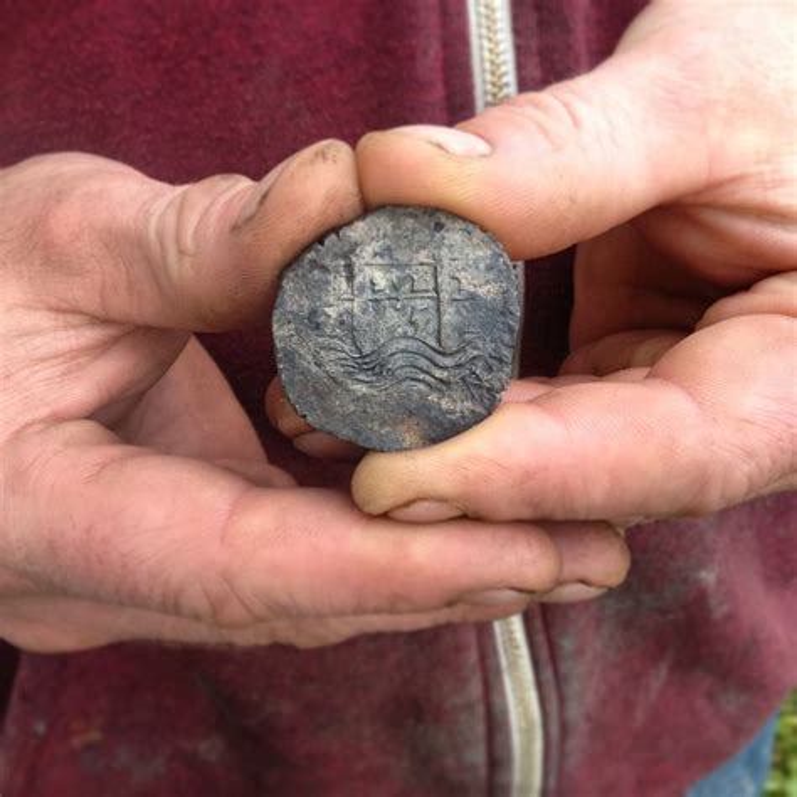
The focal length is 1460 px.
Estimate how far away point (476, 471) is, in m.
0.202
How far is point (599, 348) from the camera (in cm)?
25.6
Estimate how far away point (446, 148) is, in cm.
20.2
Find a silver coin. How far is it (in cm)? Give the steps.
Position in the image: (397, 328)
Endpoints: (290, 399), (508, 258)
Apparent span = sqrt((508 - 290)^2 + (399 - 258)^2) = 260 px
Actual span ≈ 3.8 cm
Distance = focal length * actual span / apparent span = 1460 * 3.8 / 260 = 21.3 cm
